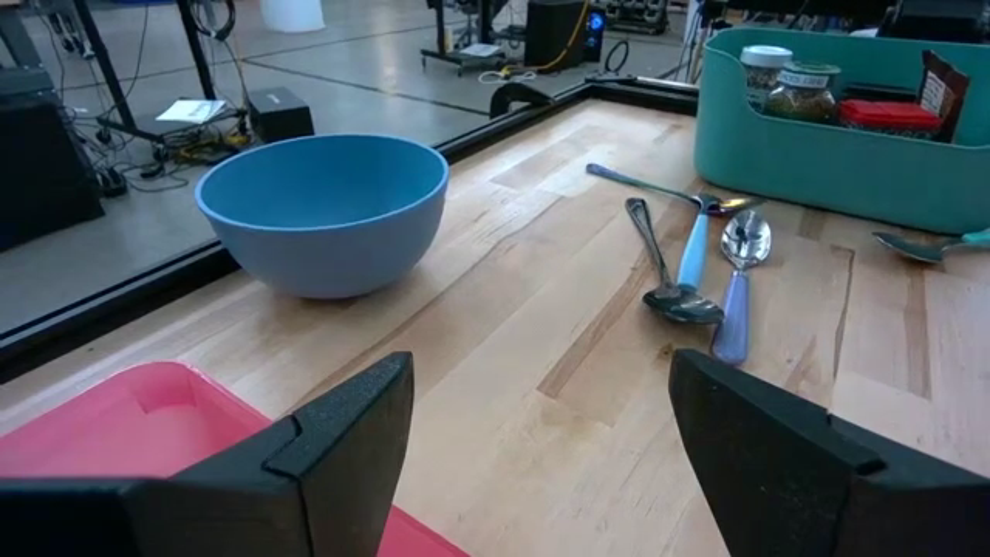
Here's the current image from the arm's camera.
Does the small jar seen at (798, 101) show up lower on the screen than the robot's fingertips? no
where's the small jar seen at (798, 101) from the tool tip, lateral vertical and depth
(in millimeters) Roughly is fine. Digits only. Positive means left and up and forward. (-243, 57, 355)
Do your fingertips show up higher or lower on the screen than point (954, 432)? higher
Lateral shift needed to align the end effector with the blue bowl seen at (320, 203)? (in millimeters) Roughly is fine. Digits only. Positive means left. 145
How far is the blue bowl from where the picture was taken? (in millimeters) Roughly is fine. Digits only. 374
